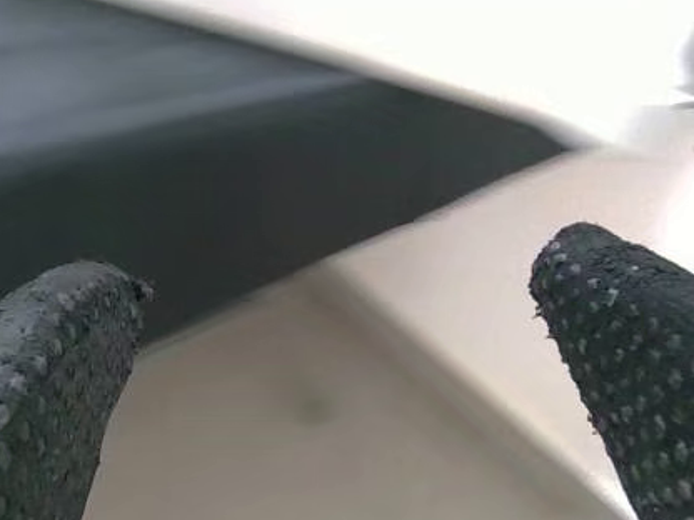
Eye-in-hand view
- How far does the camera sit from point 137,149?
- ~25.4 cm
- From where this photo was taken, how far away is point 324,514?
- ~86.7 cm
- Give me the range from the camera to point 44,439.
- ~6.7 cm
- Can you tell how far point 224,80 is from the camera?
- ~30.3 cm
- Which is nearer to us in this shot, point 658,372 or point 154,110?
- Point 658,372
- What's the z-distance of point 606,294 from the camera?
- ~8.6 cm
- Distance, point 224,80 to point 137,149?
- ~6.8 cm
